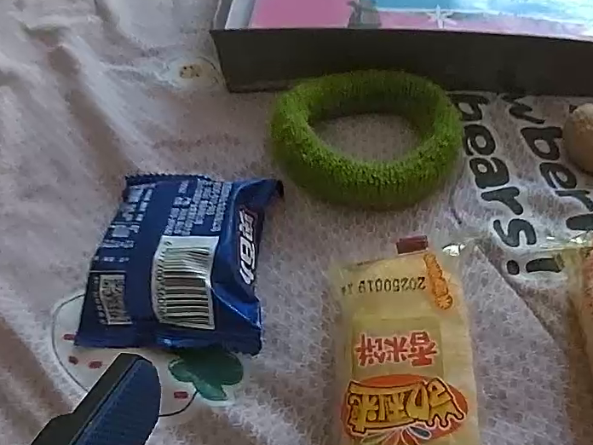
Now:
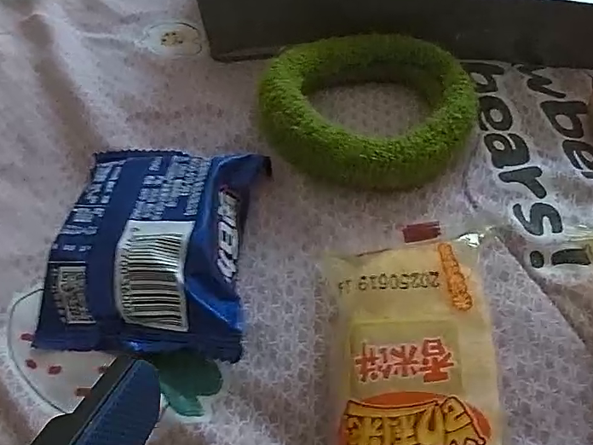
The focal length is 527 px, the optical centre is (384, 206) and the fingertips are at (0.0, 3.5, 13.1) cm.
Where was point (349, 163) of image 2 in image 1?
[350, 186]
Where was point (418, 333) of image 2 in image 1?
[407, 327]
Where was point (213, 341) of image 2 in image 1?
[236, 337]
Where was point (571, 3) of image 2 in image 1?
[549, 39]
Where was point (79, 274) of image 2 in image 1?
[119, 281]
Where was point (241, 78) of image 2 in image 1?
[253, 109]
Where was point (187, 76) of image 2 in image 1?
[205, 107]
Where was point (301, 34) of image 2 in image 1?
[307, 70]
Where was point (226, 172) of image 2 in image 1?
[244, 195]
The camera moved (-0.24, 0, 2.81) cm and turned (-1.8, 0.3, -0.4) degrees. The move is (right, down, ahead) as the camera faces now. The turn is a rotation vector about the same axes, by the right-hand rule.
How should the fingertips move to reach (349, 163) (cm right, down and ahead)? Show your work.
In image 1: (350, 186)
Lens distortion: small
With the camera's turn undone = (350, 186) rotated by (1.8, -0.3, 0.4) degrees = (347, 169)
Shift in y = 169 − 163 = 6 px, too small to triangulate
Depth ≈ 17.0 cm
Right of the camera = (x − centre x) × depth / focal length = (349 − 384) × 17.0 / 527 = -1.1 cm
Down from the camera = (y − centre y) × depth / focal length = (163 − 206) × 17.0 / 527 = -1.4 cm
Offset = (right, down, depth) − fingertips = (-1.1, -1.4, 17.0) − (0.0, 3.5, 13.1) = (-1.1, -4.9, 3.9) cm
Between the fingers? no
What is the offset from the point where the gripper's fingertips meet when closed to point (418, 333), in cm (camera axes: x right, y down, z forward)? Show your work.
In image 1: (407, 327)
Lens distortion: small
With the camera's turn undone = (407, 327) rotated by (1.8, -0.3, 0.4) degrees = (403, 310)
Shift in y = 310 − 333 = -23 px
Pixels from centre = 310 − 206 = 104 px
Depth = (focal length × move down − pixels from centre × move ahead) / shift = (527 × 0 − 104 × 2.81) / (-23) = (0 − 292.24) / (-23) = -292.24 / (-23) = 12.7 cm
Right of the camera = (x − centre x) × depth / focal length = (418 − 384) × 12.7 / 527 = 0.8 cm
Down from the camera = (y − centre y) × depth / focal length = (333 − 206) × 12.7 / 527 = 3.1 cm
Offset = (right, down, depth) − fingertips = (0.8, 3.1, 12.7) − (0.0, 3.5, 13.1) = (0.8, -0.4, -0.4) cm
Between the fingers? yes
